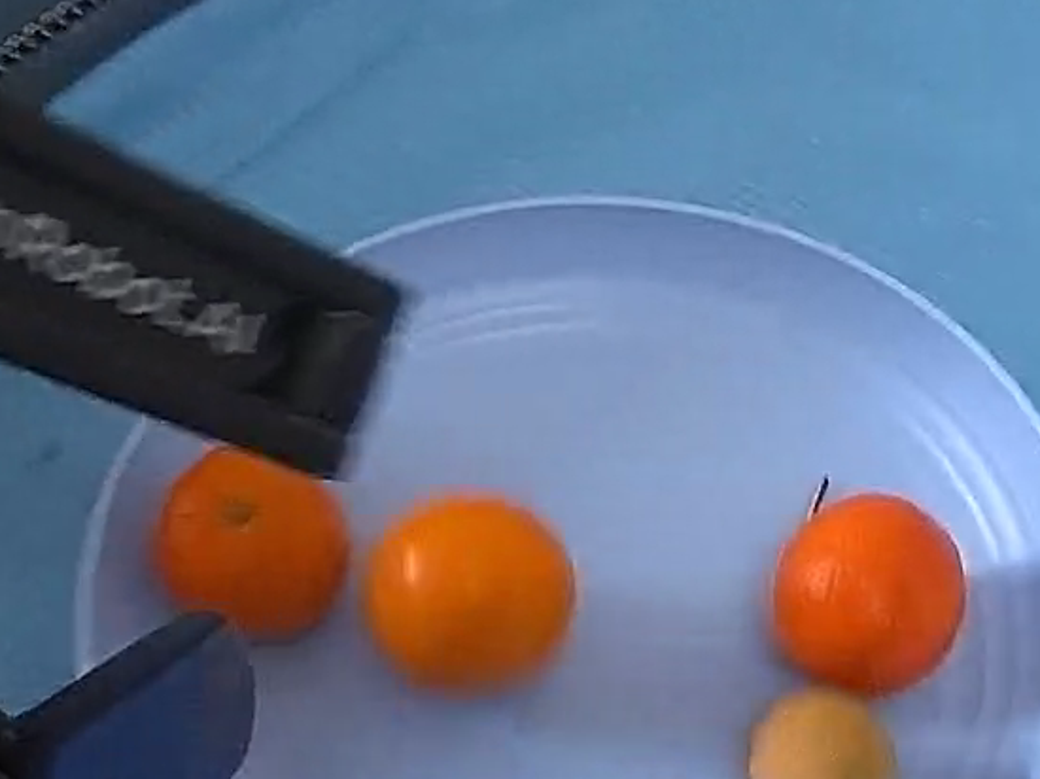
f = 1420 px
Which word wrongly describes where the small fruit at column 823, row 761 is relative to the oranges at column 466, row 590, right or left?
left
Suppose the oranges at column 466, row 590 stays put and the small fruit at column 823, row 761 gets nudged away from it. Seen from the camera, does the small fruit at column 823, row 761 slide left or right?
right
